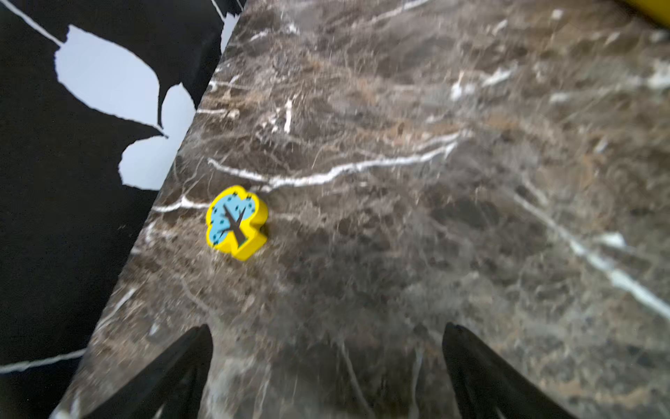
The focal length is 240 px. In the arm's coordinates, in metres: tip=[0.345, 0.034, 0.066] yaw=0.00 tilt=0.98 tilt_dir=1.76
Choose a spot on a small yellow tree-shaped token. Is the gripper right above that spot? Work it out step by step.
Small yellow tree-shaped token: pixel (236, 227)
Spot straight below the gripper: (353, 336)
Offset right in the picture ≈ -0.083 m
Offset up in the picture ≈ 0.069 m
Picture right, in the arm's axes = (cos(yaw), sin(yaw)) = (cos(0.00), sin(0.00)) = (1.000, 0.000)
Picture up, in the arm's axes = (-sin(yaw), cos(yaw)) = (0.000, 1.000)
Move = offset right * picture right + offset up * picture up = -0.083 * (1.000, 0.000) + 0.069 * (0.000, 1.000) = (-0.083, 0.069) m
New position = tip + move = (0.345, 0.034) + (-0.083, 0.069) = (0.262, 0.103) m
Distance to move = sqrt((-0.083)^2 + 0.069^2) = 0.108 m
Lined up (within 0.02 m)? 0.108 >= 0.02, so no
